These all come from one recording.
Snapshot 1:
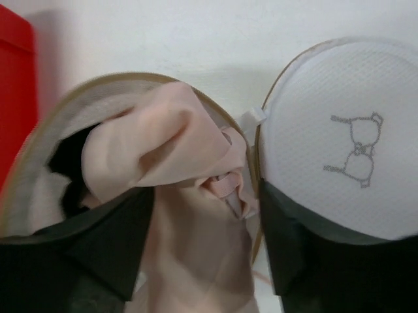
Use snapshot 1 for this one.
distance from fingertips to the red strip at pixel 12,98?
About 23.7 centimeters.
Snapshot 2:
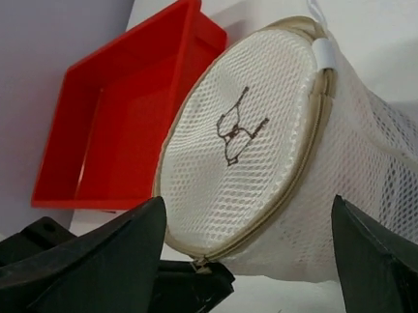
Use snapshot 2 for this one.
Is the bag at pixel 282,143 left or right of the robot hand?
Right.
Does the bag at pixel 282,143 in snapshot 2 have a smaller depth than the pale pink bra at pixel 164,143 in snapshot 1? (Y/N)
N.
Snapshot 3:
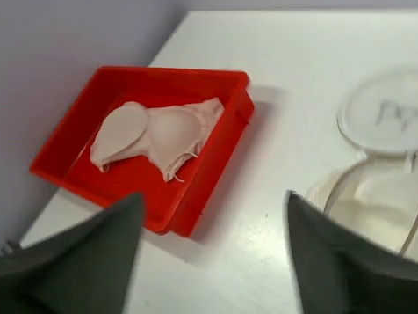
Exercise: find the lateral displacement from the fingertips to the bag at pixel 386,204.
Right 18.8 centimeters.
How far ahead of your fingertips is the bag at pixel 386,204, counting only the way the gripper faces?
About 13.2 centimeters.
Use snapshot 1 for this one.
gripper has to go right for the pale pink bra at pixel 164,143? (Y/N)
N.
